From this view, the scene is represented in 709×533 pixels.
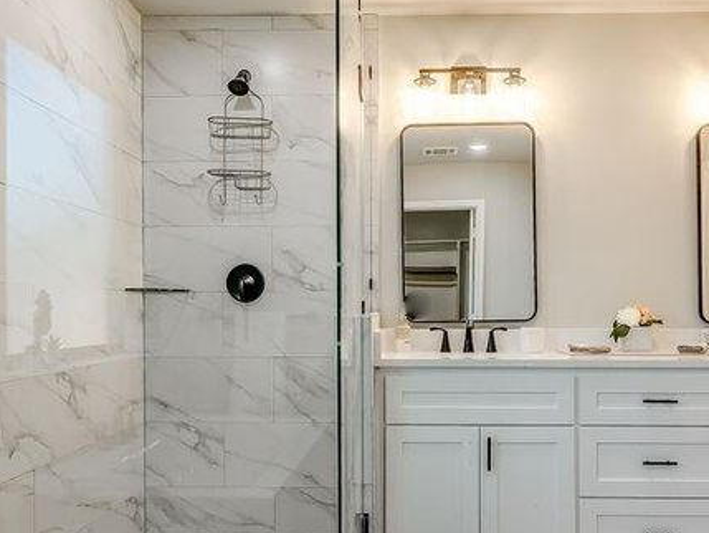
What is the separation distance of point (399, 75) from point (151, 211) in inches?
53.7

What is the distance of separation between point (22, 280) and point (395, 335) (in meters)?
1.62

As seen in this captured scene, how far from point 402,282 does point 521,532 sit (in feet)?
3.86

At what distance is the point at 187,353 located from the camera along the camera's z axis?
259 cm

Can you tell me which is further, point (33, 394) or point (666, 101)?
point (666, 101)

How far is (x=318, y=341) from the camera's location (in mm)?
2280

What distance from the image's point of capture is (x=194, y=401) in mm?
2588

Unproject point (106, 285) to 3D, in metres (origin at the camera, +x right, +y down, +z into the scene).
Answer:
(-0.79, 0.07, 2.46)

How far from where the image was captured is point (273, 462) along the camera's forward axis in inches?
101

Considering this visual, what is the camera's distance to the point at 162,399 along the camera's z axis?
101 inches

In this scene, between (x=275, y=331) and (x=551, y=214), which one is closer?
(x=275, y=331)

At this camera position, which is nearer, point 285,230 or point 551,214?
point 285,230

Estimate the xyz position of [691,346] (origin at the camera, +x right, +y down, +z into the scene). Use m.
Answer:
(1.46, 0.35, 3.14)

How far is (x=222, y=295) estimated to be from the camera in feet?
8.53

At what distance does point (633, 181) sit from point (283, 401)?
1.87 metres

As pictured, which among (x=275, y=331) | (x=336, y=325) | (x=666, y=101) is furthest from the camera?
(x=666, y=101)

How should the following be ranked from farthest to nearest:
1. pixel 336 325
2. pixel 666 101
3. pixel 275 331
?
pixel 666 101
pixel 275 331
pixel 336 325

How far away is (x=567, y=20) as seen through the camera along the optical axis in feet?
11.0

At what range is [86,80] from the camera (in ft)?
8.06

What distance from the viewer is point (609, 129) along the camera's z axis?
3315 mm

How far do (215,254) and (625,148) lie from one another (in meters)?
1.88

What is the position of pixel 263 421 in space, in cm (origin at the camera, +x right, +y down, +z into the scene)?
(-31, 54, 256)

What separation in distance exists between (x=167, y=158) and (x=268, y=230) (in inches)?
17.1
